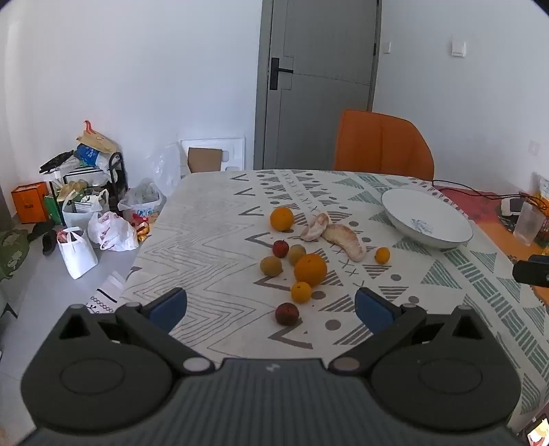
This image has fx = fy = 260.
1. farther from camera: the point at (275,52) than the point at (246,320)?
yes
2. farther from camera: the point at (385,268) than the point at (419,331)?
yes
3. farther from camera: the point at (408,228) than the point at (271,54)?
no
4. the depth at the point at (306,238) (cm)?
39.3 cm
